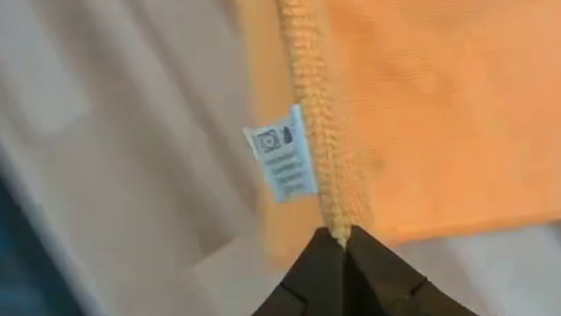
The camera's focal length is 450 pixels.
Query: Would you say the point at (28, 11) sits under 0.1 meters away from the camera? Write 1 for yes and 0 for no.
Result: 0
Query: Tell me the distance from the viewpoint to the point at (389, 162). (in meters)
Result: 0.231 meters.
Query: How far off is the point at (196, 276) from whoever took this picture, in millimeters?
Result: 234 millimeters.
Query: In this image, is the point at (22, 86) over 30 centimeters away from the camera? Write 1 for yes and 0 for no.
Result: 0
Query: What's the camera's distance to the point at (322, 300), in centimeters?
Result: 6.9 centimeters.
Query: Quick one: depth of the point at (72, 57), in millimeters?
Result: 241 millimeters.
